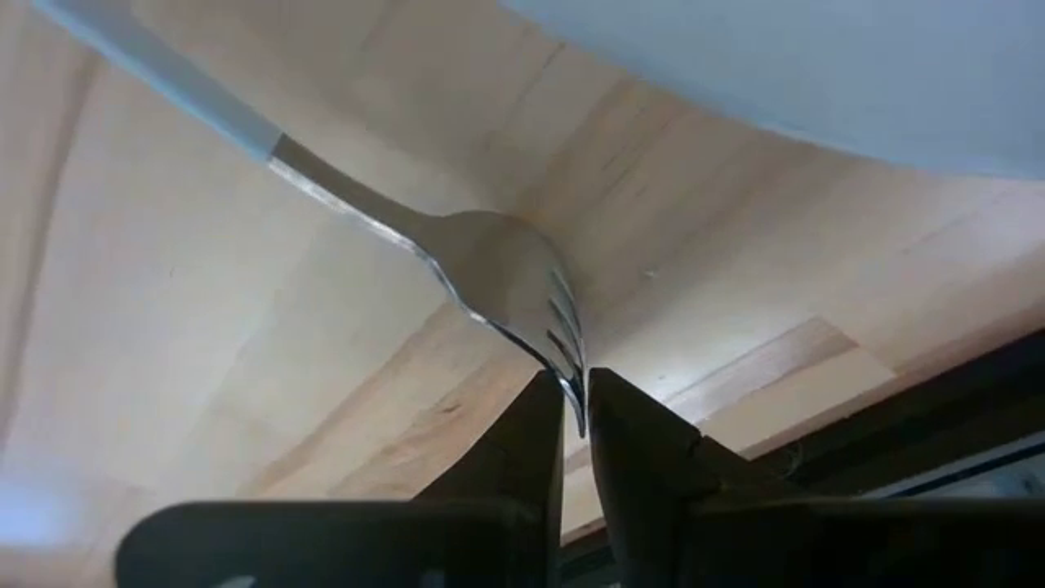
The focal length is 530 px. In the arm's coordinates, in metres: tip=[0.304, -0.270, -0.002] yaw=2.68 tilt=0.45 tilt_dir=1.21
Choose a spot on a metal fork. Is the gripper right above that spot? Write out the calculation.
Metal fork: at (489, 268)
Going straight down, the gripper lands at: (568, 340)
Error right in the image: about -0.016 m
Error up in the image: about 0.029 m
Image right, in the arm's axes = (cos(yaw), sin(yaw)) = (cos(2.68), sin(2.68)) = (-0.895, 0.445)
Image up, in the arm's axes = (-sin(yaw), cos(yaw)) = (-0.445, -0.895)
Move = error right * image right + error up * image up = -0.016 * (-0.895, 0.445) + 0.029 * (-0.445, -0.895) = (0.001, -0.033) m
Target = tip + move = (0.304, -0.270) + (0.001, -0.033) = (0.305, -0.303) m
Distance to move = sqrt(0.001^2 + (-0.033)^2) = 0.033 m
Lined up (within 0.02 m)? 0.033 >= 0.02, so no
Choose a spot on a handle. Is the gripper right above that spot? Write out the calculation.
Handle: at (147, 74)
Going straight down, the gripper lands at: (568, 340)
Error right in the image: about -0.058 m
Error up in the image: about 0.063 m
Image right, in the arm's axes = (cos(yaw), sin(yaw)) = (cos(2.68), sin(2.68)) = (-0.895, 0.445)
Image up, in the arm's axes = (-sin(yaw), cos(yaw)) = (-0.445, -0.895)
Move = error right * image right + error up * image up = -0.058 * (-0.895, 0.445) + 0.063 * (-0.445, -0.895) = (0.024, -0.082) m
Target = tip + move = (0.304, -0.270) + (0.024, -0.082) = (0.328, -0.352) m
Distance to move = sqrt(0.024^2 + (-0.082)^2) = 0.085 m
Lined up (within 0.02 m)? 0.085 >= 0.02, so no
